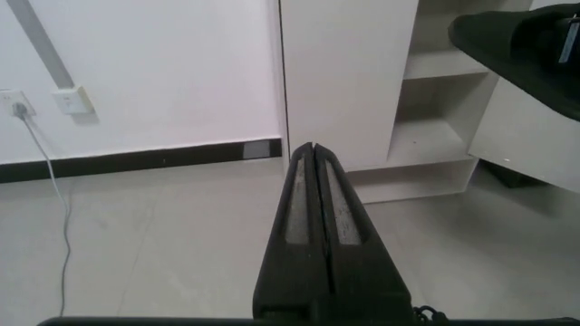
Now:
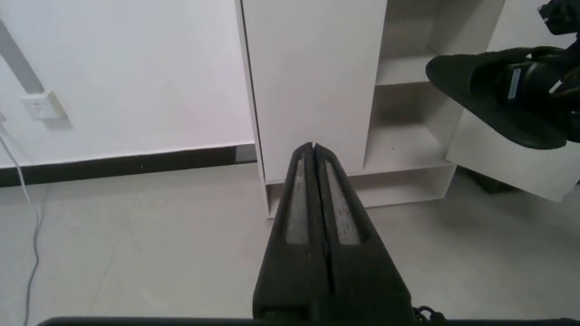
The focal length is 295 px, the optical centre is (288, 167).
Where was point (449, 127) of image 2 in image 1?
[471, 121]
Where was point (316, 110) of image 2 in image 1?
[344, 103]
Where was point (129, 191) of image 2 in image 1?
[153, 184]
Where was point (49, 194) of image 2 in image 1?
[76, 187]
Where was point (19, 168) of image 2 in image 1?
[49, 162]
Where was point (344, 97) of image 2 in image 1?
[372, 90]
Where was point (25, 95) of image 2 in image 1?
[57, 90]
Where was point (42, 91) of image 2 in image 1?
[72, 86]
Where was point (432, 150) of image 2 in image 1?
[453, 144]
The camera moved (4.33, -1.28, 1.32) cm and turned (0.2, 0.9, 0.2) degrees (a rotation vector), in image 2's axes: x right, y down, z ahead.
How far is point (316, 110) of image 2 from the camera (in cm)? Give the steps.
In image 1: (344, 103)
Lens distortion: small
Corrected for the turn = (344, 103) rotated by (-0.2, -0.9, -0.2) degrees = (339, 104)
Disparity in x = 339 - 316 = 23 px
Pixels from centre = 339 - 288 = 51 px
Depth = (focal length * move right - pixels from centre * move ahead) / disparity = (295 * 4.33 - 51 * 1.32) / 23 = (1277.35 - 67.32) / 23 = 1210.03 / 23 = 52.6 cm
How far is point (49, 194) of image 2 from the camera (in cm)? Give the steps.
In image 1: (76, 187)
Lens distortion: small
Corrected for the turn = (76, 187) rotated by (-0.2, -0.9, -0.2) degrees = (69, 189)
Disparity in x = 69 - 49 = 20 px
Pixels from centre = 69 - 288 = -219 px
Depth = (focal length * move right - pixels from centre * move ahead) / disparity = (295 * 4.33 - (-219) * 1.32) / 20 = (1277.35 - (-289.08)) / 20 = 1566.43 / 20 = 78.3 cm
